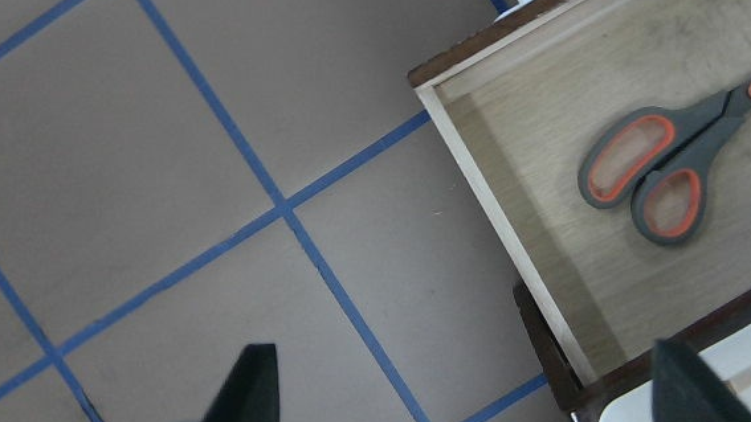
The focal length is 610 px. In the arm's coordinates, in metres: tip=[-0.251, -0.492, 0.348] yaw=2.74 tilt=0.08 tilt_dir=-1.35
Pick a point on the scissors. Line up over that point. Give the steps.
Scissors: pixel (656, 154)
Going straight down, the gripper lands at: (448, 185)
Offset right in the image ≈ 0.129 m
Offset up in the image ≈ 0.035 m
Image right, in the arm's axes = (cos(yaw), sin(yaw)) = (cos(2.74), sin(2.74)) = (-0.920, 0.391)
Image up, in the arm's axes = (-sin(yaw), cos(yaw)) = (-0.391, -0.920)
Move = offset right × image right + offset up × image up = 0.129 × (-0.920, 0.391) + 0.035 × (-0.391, -0.920) = (-0.132, 0.018) m
New position = tip + move = (-0.251, -0.492) + (-0.132, 0.018) = (-0.383, -0.474) m
Length of the move = √((-0.132)² + 0.018²) = 0.133 m
Already lined up (within 0.02 m)? 0.133 ≥ 0.02, so no
